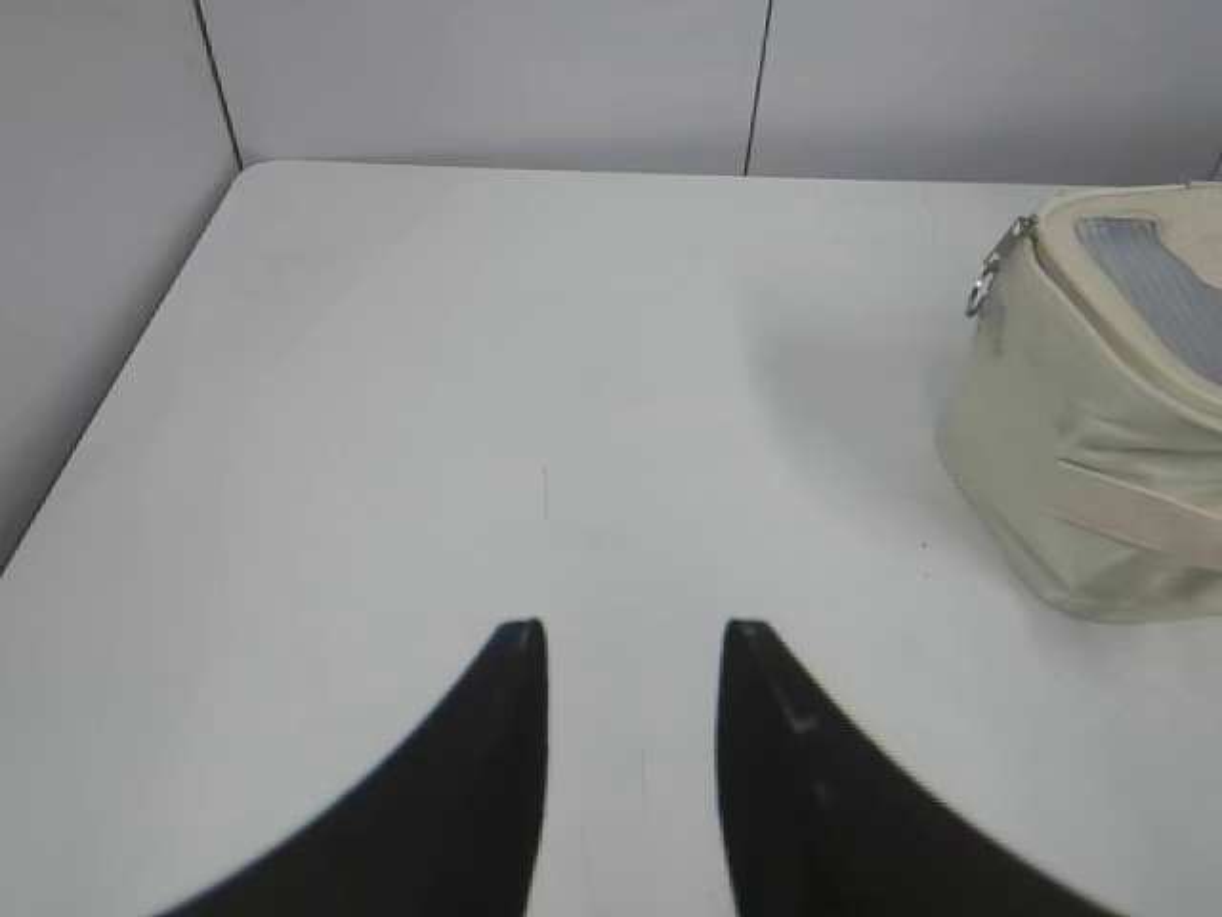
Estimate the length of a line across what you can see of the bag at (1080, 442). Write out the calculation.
True span ≈ 19.3 cm
Edges: (1080, 191), (1080, 618)
Apparent span = 618 − 191 = 427 px
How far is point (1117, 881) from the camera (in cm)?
35.2
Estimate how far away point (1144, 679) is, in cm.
41.3
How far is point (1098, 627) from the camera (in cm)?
43.2
